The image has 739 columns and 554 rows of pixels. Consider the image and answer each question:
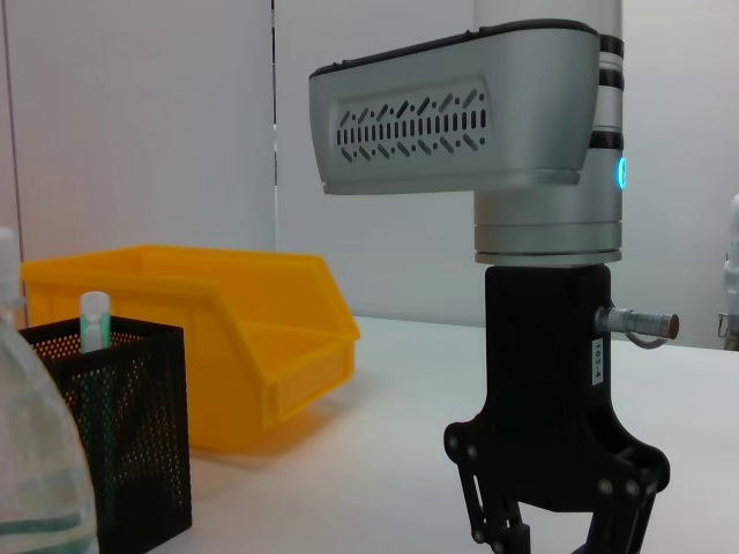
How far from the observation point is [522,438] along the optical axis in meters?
0.24

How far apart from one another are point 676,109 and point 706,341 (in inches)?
28.36

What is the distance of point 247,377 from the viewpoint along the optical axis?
0.44 metres

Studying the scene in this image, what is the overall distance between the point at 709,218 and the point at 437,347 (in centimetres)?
172.5

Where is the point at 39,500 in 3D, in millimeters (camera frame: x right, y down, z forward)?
(-78, 54, 172)

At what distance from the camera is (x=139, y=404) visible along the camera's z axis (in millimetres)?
343

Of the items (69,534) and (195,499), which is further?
(195,499)

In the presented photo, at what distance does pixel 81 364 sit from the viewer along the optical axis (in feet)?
1.03

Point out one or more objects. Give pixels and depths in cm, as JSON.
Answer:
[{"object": "pen holder", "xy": [127, 438], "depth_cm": 33.9}, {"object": "trash can", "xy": [232, 335], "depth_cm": 43.9}]

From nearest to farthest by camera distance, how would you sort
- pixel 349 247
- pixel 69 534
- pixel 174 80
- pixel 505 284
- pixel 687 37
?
pixel 69 534 → pixel 505 284 → pixel 174 80 → pixel 349 247 → pixel 687 37

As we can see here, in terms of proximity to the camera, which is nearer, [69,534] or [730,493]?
[69,534]

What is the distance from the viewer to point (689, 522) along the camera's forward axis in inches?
15.29

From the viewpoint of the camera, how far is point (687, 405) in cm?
57.3

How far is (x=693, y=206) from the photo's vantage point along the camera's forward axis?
2155 mm

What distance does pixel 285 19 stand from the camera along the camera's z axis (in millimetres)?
869

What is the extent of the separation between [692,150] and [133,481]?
7.057 feet

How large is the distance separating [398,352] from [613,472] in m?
0.51

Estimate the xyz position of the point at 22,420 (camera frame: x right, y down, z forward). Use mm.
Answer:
(-82, 34, 173)
